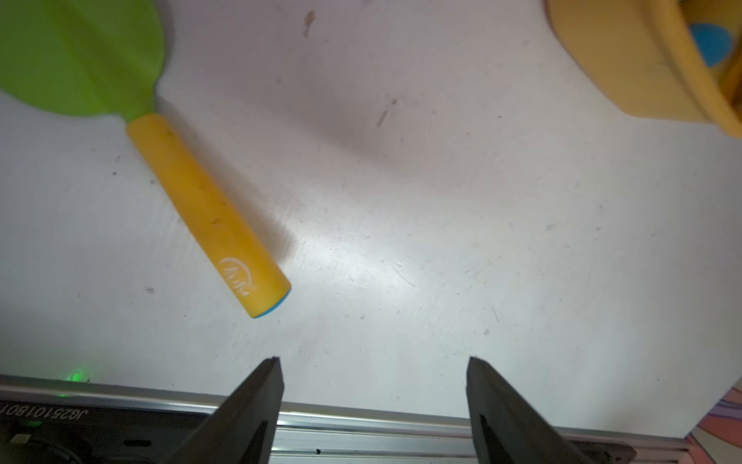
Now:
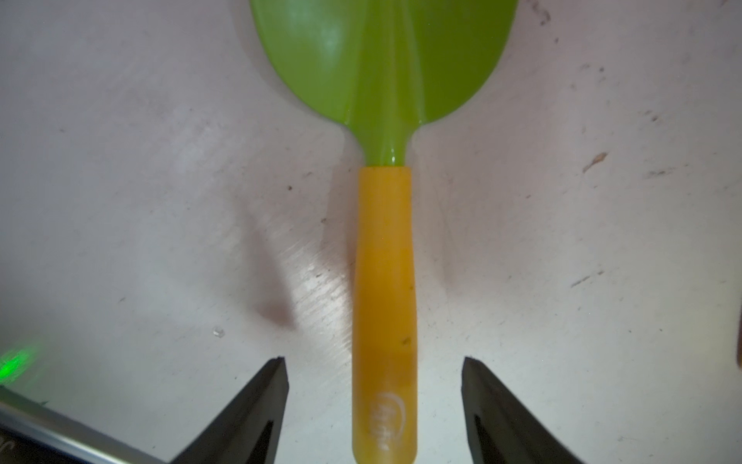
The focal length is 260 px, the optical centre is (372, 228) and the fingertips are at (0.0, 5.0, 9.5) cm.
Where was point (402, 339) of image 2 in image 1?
[212, 221]
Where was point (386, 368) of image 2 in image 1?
[212, 244]
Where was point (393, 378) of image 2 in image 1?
[220, 247]
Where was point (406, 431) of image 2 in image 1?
[256, 277]
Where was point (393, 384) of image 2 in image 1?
[223, 251]
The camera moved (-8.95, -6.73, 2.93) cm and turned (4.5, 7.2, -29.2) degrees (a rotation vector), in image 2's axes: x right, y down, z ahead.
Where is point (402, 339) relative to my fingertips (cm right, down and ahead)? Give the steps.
In image 1: (212, 221)
Lens distortion: small
Without the rotation = (212, 221) rotated by (-4.5, -7.2, 29.2) degrees = (188, 149)
Shift in x = 188 − 402 = -214 px
Pixels from centre = 188 − 372 = -184 px
Depth = (focal length × move right − pixels from centre × move ahead) / shift = (260 × (-8.95) − (-184) × 2.93) / (-214) = (-2327 − (-539.12)) / (-214) = -1787.88 / (-214) = 8.4 cm
Right of the camera ≈ 1.0 cm
Down from the camera ≈ 3.4 cm
From the fingertips = (right, down, depth) − fingertips = (1.0, 3.4, 8.4) − (0.0, 5.0, 9.5) = (1.0, -1.6, -1.1) cm
Between the fingers? no
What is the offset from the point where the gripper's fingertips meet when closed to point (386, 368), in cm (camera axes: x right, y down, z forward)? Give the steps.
In image 1: (212, 244)
Lens distortion: small
Without the rotation = (212, 244) rotated by (-4.5, -7.2, 29.2) degrees = (174, 170)
Shift in x = 174 − 386 = -212 px
Pixels from centre = 174 − 372 = -198 px
Depth = (focal length × move right − pixels from centre × move ahead) / shift = (260 × (-8.95) − (-198) × 2.93) / (-212) = (-2327 − (-580.14)) / (-212) = -1746.86 / (-212) = 8.2 cm
Right of the camera ≈ 0.5 cm
Down from the camera ≈ 4.2 cm
From the fingertips = (right, down, depth) − fingertips = (0.5, 4.2, 8.2) − (0.0, 5.0, 9.5) = (0.5, -0.8, -1.3) cm
Between the fingers? maybe
